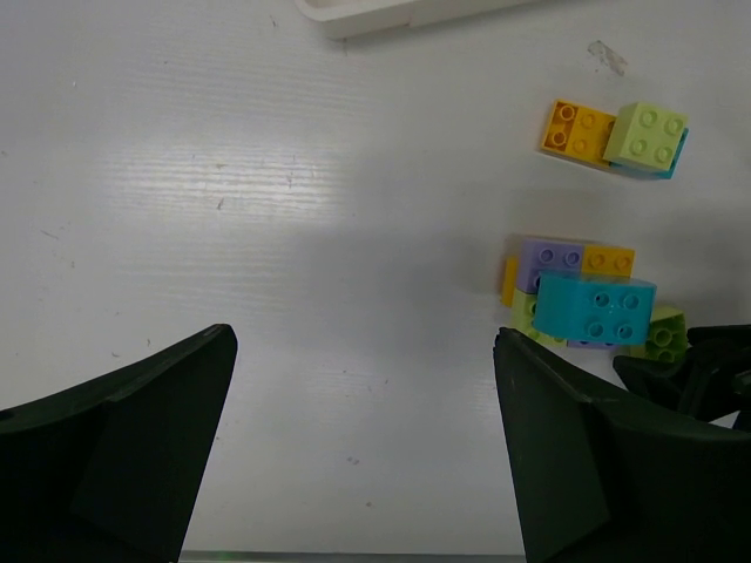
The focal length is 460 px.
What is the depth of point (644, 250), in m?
0.330
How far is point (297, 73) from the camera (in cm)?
29.6
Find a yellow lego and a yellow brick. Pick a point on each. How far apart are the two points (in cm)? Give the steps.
Yellow lego: at (577, 134), depth ≈ 29.5 cm
Yellow brick: at (512, 263), depth ≈ 30.5 cm
Gap across the image ≈ 9.2 cm
Depth gap = 30.5 - 29.5 = 1.0 cm
Straight-line distance = √(gap across the image² + depth gap²) = √(9.2² + 1.0²) = 9.3 cm
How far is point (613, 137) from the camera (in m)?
0.274
